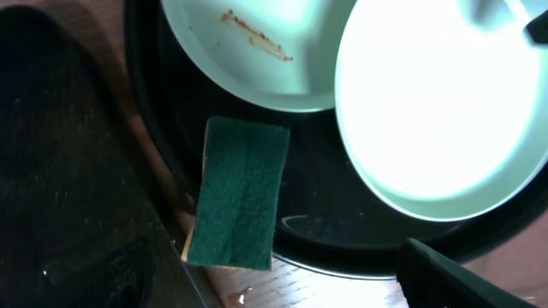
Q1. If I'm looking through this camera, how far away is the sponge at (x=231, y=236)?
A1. 161 millimeters from the camera.

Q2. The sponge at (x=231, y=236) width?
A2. 46 millimeters, roughly.

